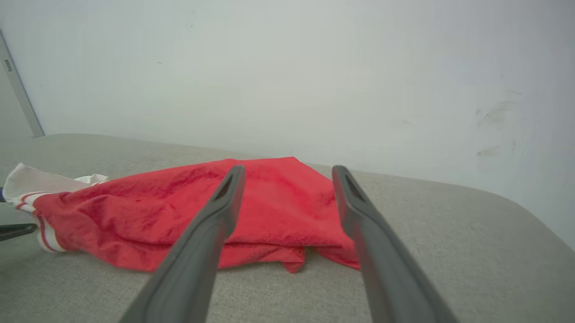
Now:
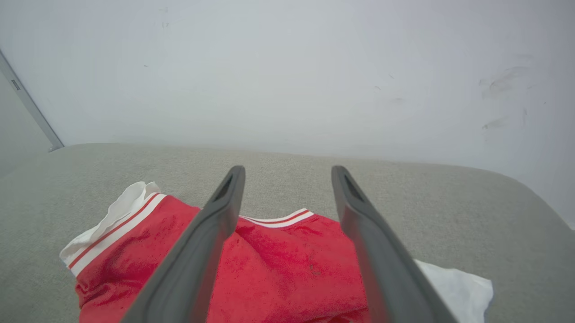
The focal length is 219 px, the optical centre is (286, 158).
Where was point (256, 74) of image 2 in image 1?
[273, 83]
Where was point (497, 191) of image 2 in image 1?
[499, 207]
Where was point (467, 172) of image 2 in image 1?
[469, 190]
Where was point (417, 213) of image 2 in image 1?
[435, 220]
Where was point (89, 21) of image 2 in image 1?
[108, 11]
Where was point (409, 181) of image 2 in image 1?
[421, 192]
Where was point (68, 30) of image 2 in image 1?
[83, 17]
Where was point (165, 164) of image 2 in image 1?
[174, 158]
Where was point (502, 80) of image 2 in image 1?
[496, 112]
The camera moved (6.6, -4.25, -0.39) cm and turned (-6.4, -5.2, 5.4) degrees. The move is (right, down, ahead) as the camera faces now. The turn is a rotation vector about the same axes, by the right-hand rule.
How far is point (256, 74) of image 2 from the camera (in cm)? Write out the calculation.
Same point in image 1: (273, 83)
Lens distortion: small
Without the rotation = (273, 83) rotated by (6.4, 5.2, -5.4) degrees = (284, 55)
Shift in x = 284 - 256 = 28 px
Pixels from centre = 284 - 286 = -2 px
Depth = (focal length * move right - pixels from centre * move ahead) / shift = (219 * 6.6 - (-2) * (-0.39)) / 28 = (1445.4 - 0.78) / 28 = 1444.62 / 28 = 51.6 cm
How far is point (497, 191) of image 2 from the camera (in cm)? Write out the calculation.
Same point in image 1: (499, 207)
Lens distortion: too large to triangulate
Depth by eye ≈ 32.9 cm
